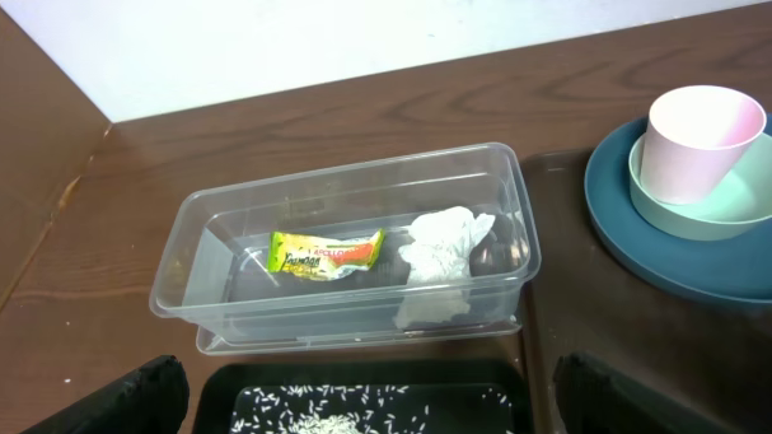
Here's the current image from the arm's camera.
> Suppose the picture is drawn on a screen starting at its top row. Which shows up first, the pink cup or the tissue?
the pink cup
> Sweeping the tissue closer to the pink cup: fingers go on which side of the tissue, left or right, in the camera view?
left
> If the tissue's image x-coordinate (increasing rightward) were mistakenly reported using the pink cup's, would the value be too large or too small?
too large
